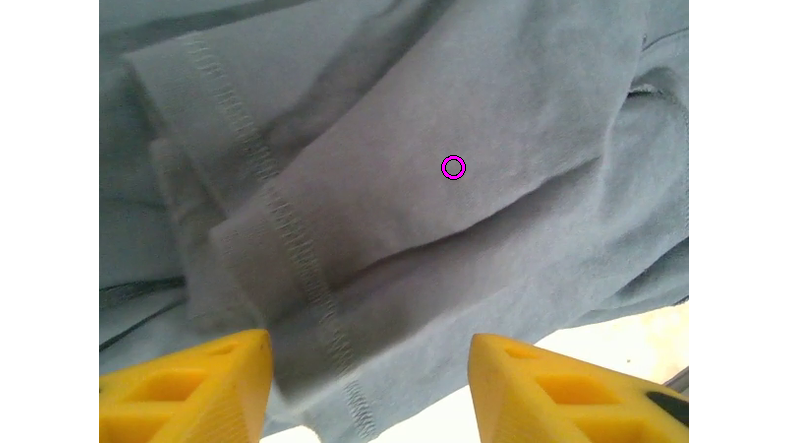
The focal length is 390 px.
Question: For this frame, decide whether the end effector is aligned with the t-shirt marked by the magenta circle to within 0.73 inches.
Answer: no

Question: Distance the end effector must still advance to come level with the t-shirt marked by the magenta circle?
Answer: 1.6 inches

